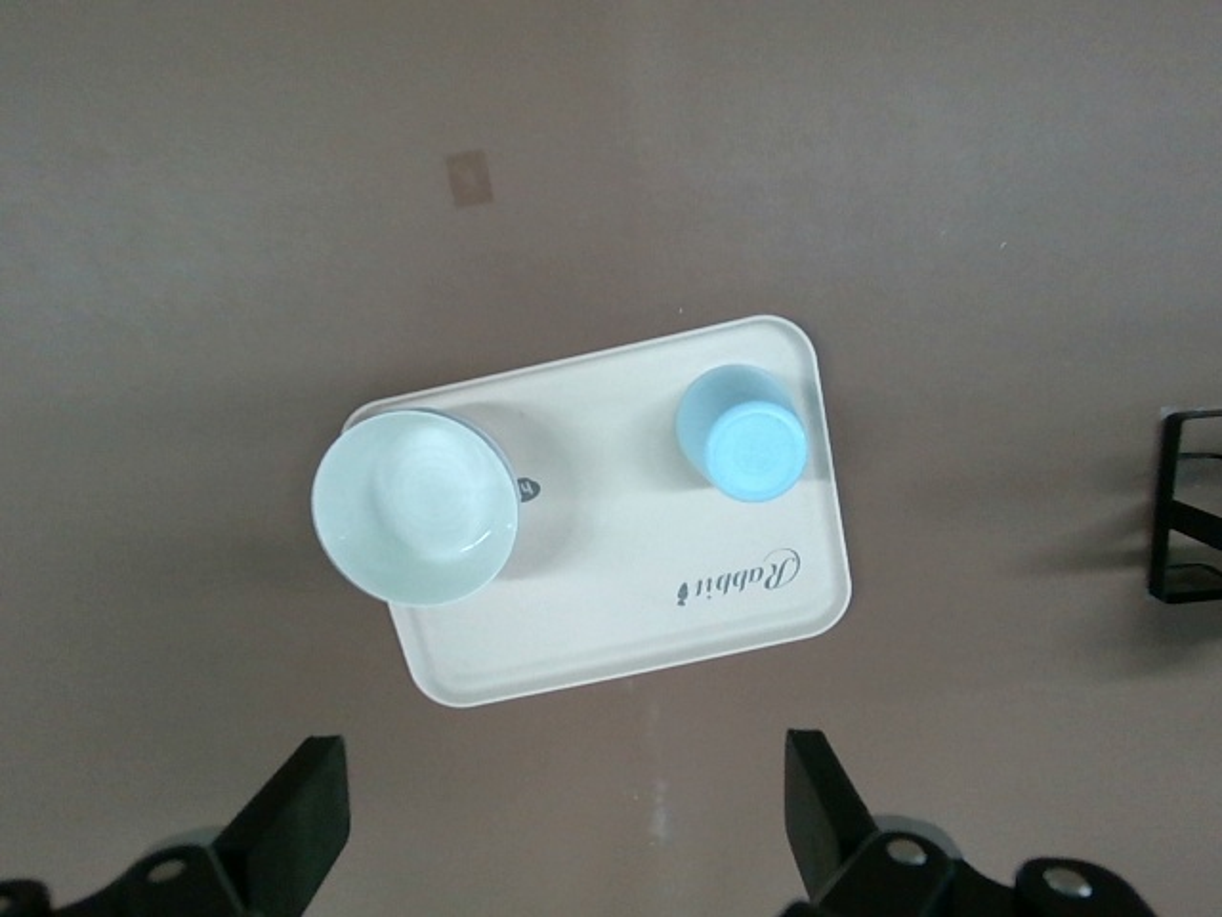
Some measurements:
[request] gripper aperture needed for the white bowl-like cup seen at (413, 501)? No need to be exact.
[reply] Roughly 12 centimetres.
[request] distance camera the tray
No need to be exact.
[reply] About 50 centimetres.
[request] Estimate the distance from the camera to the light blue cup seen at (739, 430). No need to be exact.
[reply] The camera is 39 centimetres from the light blue cup seen at (739, 430).
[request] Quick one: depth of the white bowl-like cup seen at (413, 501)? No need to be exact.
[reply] I'd say 47 centimetres.
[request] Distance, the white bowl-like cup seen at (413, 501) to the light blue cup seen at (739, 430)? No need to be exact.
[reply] About 21 centimetres apart.
